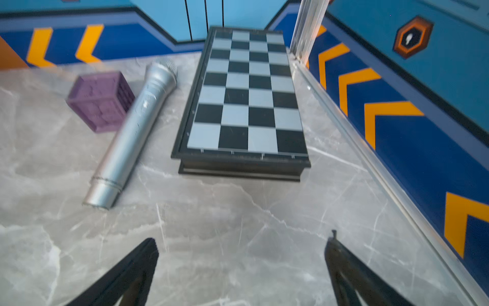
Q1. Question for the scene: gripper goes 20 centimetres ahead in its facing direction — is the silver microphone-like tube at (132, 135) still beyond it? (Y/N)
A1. N

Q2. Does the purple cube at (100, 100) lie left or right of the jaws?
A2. left

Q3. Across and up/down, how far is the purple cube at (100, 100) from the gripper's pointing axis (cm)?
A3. left by 18.0 centimetres / up by 4.3 centimetres

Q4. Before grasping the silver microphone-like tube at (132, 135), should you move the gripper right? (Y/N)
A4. N

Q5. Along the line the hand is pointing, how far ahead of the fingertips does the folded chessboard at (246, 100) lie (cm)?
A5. around 18.3 centimetres

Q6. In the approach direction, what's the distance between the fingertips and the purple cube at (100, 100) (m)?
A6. around 0.158 metres

